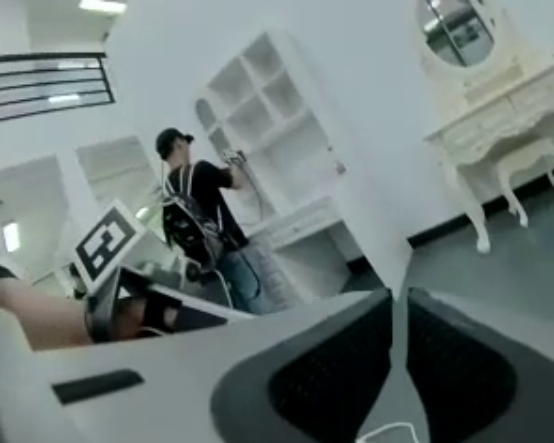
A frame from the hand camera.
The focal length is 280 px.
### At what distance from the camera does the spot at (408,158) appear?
1.677 meters

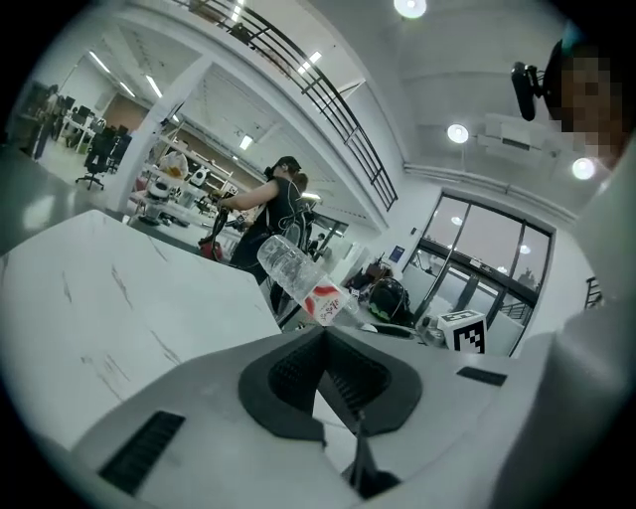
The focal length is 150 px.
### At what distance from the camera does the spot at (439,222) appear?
3.677 meters

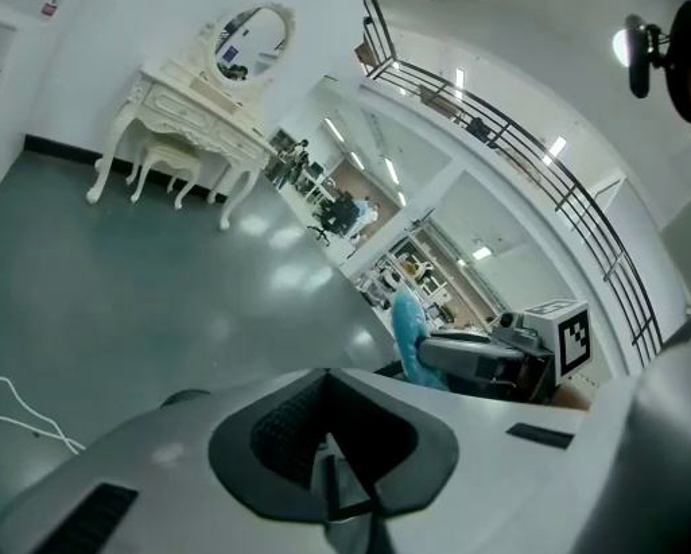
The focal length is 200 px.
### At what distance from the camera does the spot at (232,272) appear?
1.244 meters

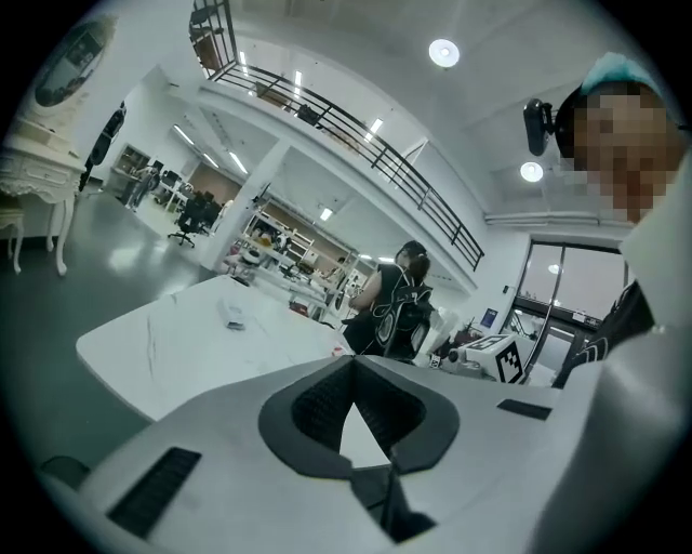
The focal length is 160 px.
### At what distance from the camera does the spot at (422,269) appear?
0.991 meters

